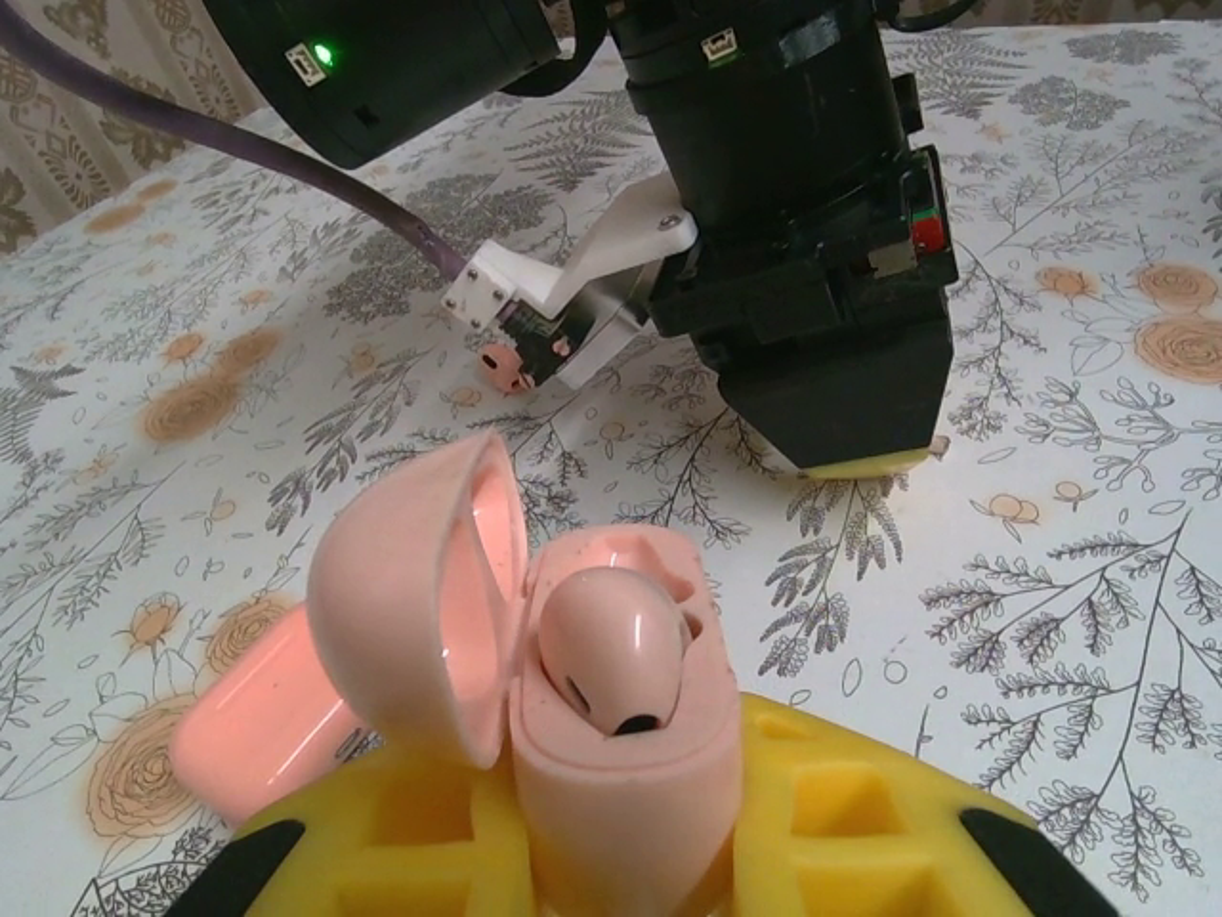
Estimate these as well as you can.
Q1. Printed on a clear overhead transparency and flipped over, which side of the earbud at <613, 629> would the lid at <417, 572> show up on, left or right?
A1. Right

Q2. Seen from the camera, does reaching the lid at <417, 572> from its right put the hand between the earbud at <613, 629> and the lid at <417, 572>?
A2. Yes

